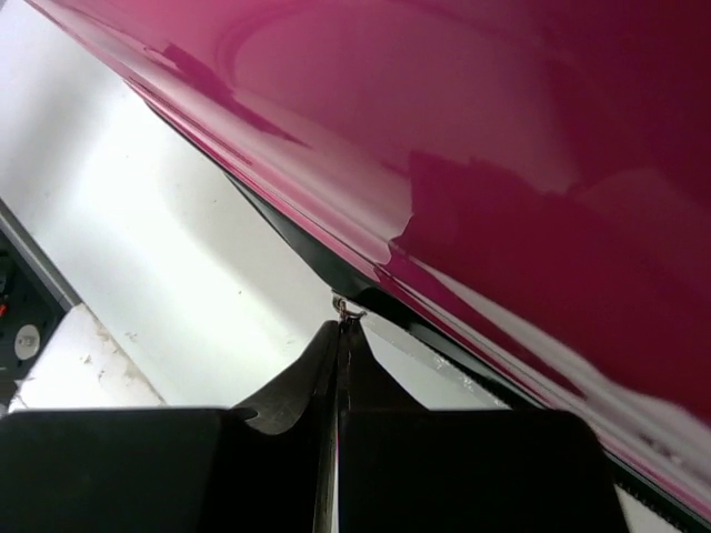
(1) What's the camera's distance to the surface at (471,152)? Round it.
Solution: The surface at (471,152) sits about 12 cm away.
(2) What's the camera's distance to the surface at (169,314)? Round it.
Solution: The surface at (169,314) sits about 32 cm away.
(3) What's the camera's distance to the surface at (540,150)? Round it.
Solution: The surface at (540,150) sits about 11 cm away.
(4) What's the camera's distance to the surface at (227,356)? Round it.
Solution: The surface at (227,356) sits about 29 cm away.
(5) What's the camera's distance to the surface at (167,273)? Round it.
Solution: The surface at (167,273) sits about 33 cm away.
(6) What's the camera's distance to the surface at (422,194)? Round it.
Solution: The surface at (422,194) sits about 12 cm away.
